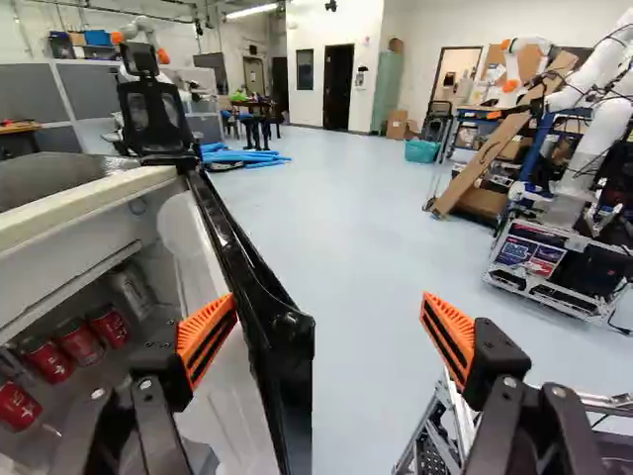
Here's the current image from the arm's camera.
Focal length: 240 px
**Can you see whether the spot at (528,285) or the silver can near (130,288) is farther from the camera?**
spot at (528,285)

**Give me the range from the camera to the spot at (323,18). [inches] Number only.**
227.8

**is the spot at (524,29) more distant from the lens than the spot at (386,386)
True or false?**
true

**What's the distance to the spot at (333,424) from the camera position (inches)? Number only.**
29.6

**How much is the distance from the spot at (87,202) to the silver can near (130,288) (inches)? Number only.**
13.8

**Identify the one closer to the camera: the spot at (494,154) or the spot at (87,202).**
spot at (87,202)

